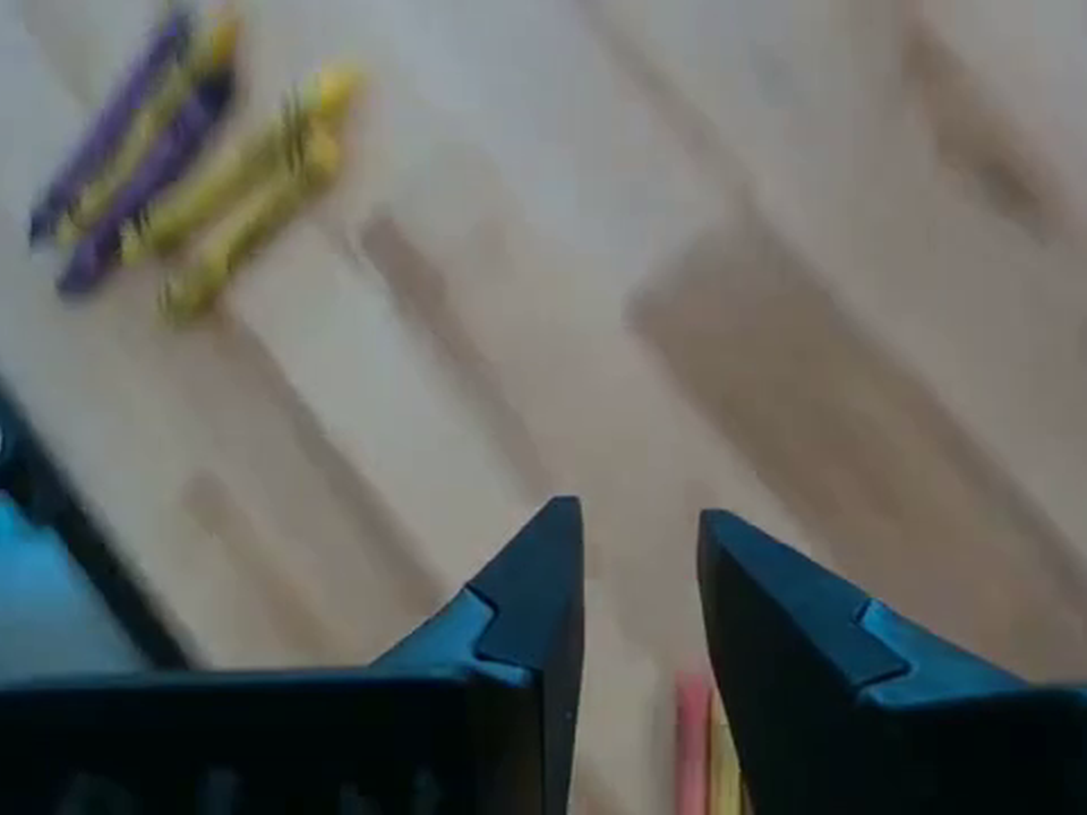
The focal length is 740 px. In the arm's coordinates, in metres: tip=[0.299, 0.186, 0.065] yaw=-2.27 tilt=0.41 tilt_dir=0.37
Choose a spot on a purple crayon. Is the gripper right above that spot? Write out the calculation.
Purple crayon: at (180, 143)
Where the gripper would land: (740, 439)
Error right in the picture: about -0.157 m
Error up in the picture: about 0.075 m
Picture right, in the arm's axes = (cos(yaw), sin(yaw)) = (cos(-2.27), sin(-2.27)) = (-0.644, -0.765)
Picture up, in the arm's axes = (-sin(yaw), cos(yaw)) = (0.765, -0.644)
Move = error right * picture right + error up * picture up = -0.157 * (-0.644, -0.765) + 0.075 * (0.765, -0.644) = (0.158, 0.072) m
Target = tip + move = (0.299, 0.186) + (0.158, 0.072) = (0.457, 0.258) m
Length of the move = sqrt(0.158^2 + 0.072^2) = 0.174 m
Lined up (within 0.02 m)? 0.174 >= 0.02, so no
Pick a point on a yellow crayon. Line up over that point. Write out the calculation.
Yellow crayon: at (200, 200)
Where the gripper would land: (740, 439)
Error right in the picture: about -0.151 m
Error up in the picture: about 0.060 m
Picture right, in the arm's axes = (cos(yaw), sin(yaw)) = (cos(-2.27), sin(-2.27)) = (-0.644, -0.765)
Picture up, in the arm's axes = (-sin(yaw), cos(yaw)) = (0.765, -0.644)
Move = error right * picture right + error up * picture up = -0.151 * (-0.644, -0.765) + 0.060 * (0.765, -0.644) = (0.143, 0.077) m
Target = tip + move = (0.299, 0.186) + (0.143, 0.077) = (0.442, 0.263) m
Length of the move = sqrt(0.143^2 + 0.077^2) = 0.162 m
Already lined up (within 0.02 m)? 0.162 >= 0.02, so no
